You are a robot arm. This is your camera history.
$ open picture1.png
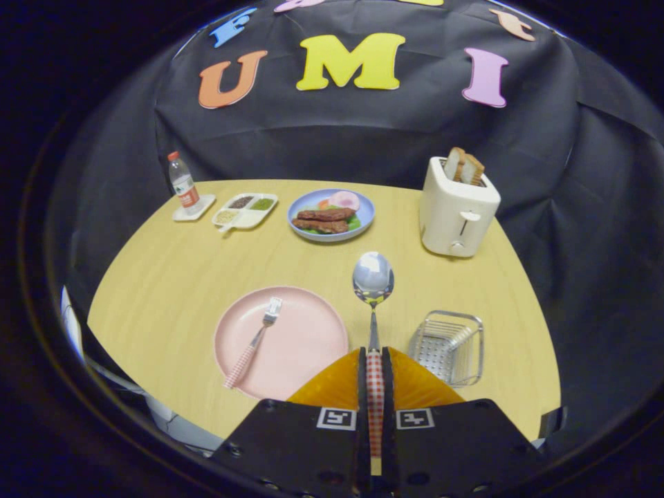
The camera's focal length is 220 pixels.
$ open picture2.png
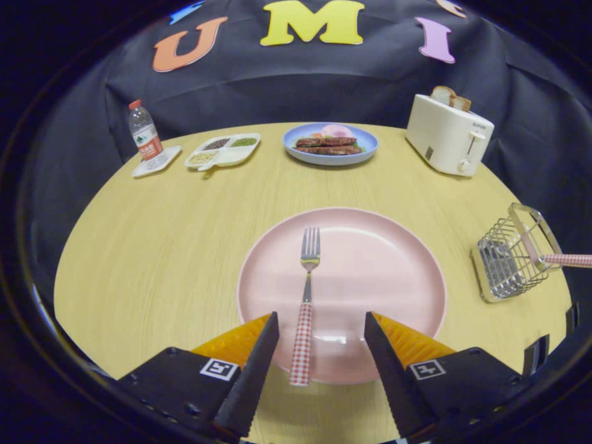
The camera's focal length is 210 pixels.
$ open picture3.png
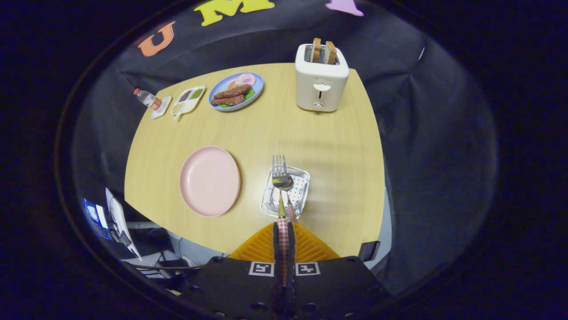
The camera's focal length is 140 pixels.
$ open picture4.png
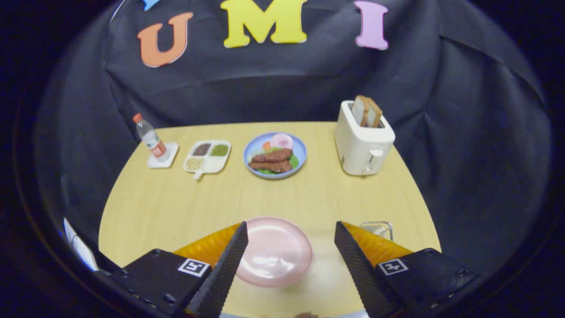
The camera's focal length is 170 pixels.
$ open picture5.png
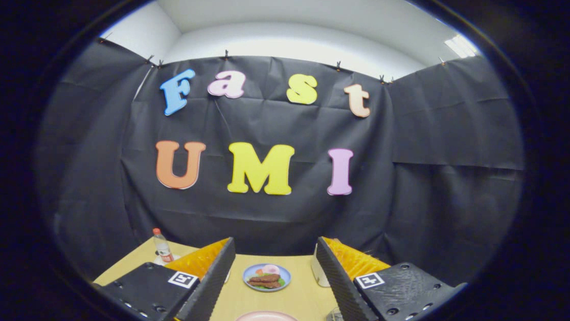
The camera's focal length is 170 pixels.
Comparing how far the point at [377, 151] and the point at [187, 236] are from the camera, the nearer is the point at [187, 236].
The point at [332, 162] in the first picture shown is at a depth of 72 cm.
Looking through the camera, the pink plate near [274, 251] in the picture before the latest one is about 34 cm away.
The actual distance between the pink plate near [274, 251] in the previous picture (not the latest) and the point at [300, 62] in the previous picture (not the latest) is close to 73 cm.
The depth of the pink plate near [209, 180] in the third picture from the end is 35 cm.
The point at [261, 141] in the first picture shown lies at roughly 69 cm from the camera.
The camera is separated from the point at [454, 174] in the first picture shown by 37 cm.
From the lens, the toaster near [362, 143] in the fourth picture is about 40 cm away.
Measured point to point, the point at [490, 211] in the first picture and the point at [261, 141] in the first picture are 76 cm apart.
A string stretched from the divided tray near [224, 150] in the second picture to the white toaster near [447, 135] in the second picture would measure 46 cm.
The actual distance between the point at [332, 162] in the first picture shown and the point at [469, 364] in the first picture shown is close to 75 cm.
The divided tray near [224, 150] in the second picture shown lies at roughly 40 cm from the camera.
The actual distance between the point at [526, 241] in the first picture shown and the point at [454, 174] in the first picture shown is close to 71 cm.
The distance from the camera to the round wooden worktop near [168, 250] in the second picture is 24 cm.
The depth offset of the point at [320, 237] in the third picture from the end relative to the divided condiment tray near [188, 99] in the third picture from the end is -12 cm.
